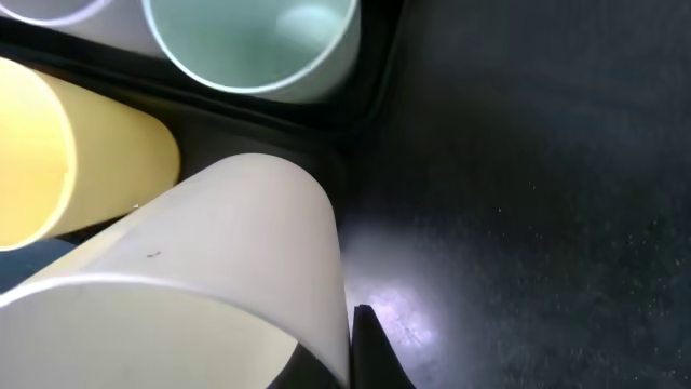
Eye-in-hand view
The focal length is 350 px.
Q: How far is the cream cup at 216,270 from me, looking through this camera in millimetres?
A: 59 millimeters.
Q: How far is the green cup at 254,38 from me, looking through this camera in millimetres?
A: 191 millimeters.
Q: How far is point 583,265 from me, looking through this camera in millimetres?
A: 185 millimeters.
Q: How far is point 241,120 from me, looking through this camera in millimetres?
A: 205 millimeters.
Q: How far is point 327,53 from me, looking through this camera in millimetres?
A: 114 millimeters.
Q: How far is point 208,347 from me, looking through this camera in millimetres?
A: 100 millimeters.
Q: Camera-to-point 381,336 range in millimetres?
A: 79 millimeters.
